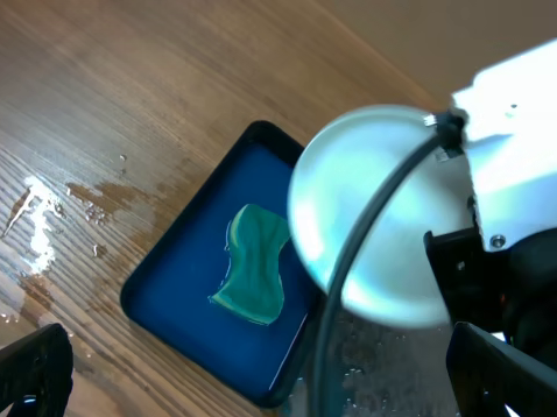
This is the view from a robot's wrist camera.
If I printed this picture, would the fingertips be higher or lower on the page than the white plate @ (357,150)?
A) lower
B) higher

A

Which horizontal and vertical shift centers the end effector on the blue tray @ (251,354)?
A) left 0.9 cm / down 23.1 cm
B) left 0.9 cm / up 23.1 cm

A

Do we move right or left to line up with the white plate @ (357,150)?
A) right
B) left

A

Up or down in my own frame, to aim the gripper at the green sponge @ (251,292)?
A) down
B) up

A

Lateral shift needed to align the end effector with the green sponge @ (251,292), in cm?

left 0.9 cm

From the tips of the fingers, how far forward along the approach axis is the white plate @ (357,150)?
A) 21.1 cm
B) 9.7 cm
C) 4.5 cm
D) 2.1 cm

A

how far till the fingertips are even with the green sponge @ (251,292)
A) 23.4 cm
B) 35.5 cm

A

